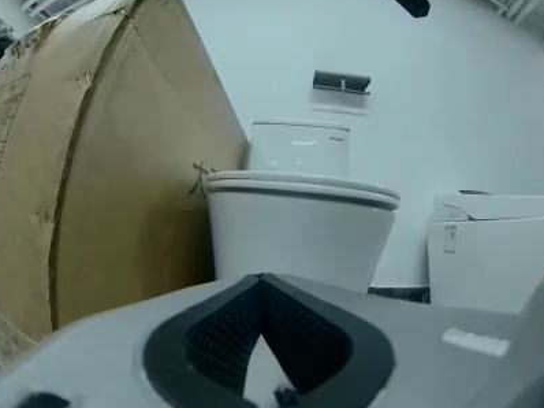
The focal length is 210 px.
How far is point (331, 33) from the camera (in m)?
1.11
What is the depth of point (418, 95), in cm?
96.1
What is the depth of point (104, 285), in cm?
18.4
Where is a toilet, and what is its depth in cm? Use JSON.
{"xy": [291, 214], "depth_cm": 24.9}
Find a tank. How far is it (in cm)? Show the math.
Location: (282, 147)
Edges: (250, 143), (348, 151)
Size in the image = sqrt((348 - 250)**2 + (151 - 143)**2) = 98 px
Real size ~ 35.9 cm
Distance from the camera = focal length * real size / size in the image = 210 * 35.9 / 98 = 76.9 cm
